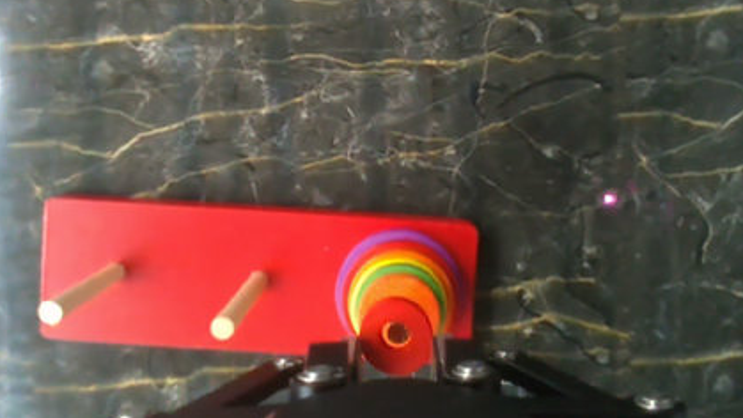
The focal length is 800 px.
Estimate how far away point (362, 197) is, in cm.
33.9
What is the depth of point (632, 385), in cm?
34.6
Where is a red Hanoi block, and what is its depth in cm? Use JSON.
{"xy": [188, 247], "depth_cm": 32.9}
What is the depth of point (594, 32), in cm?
33.3
